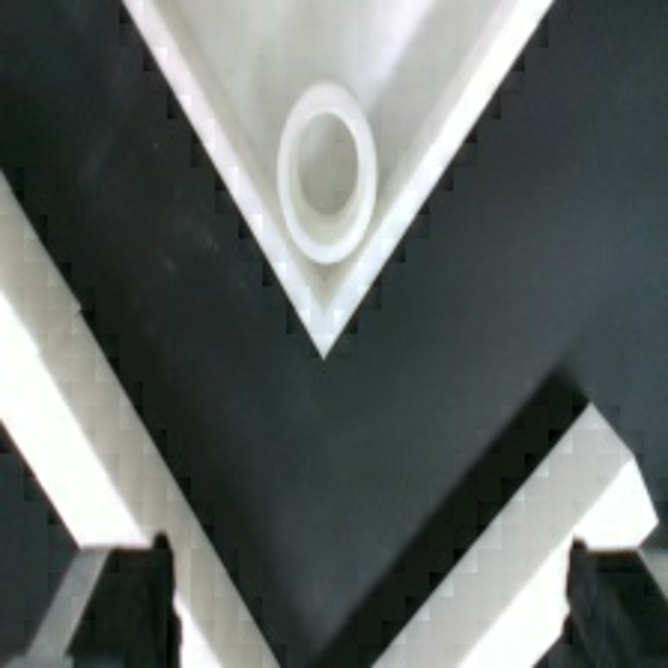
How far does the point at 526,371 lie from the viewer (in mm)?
202

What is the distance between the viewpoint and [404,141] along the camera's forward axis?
0.18 meters

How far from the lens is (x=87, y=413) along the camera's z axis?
17.2cm

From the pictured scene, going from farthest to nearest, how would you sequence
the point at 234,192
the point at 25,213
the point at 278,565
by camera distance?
the point at 278,565 > the point at 25,213 > the point at 234,192

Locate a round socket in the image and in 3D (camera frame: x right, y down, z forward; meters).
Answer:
(323,165), at (-0.006, -0.036, 0.186)

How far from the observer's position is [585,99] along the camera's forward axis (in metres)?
0.19

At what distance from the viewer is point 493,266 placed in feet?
0.64

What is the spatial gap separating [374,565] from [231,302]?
0.304 ft

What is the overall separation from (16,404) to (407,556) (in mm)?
158

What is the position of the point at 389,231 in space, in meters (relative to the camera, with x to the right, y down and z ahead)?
(0.018, -0.019, 0.167)

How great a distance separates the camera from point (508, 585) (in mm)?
187

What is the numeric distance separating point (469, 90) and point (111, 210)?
13.7 centimetres

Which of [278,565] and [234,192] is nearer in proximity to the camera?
[234,192]

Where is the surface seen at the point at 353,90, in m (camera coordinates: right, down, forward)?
(0.006, -0.052, 0.182)

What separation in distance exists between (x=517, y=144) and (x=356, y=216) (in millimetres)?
69

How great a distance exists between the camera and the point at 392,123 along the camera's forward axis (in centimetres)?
18.4

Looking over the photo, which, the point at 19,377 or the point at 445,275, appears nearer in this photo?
the point at 19,377

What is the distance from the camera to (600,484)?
0.18 m
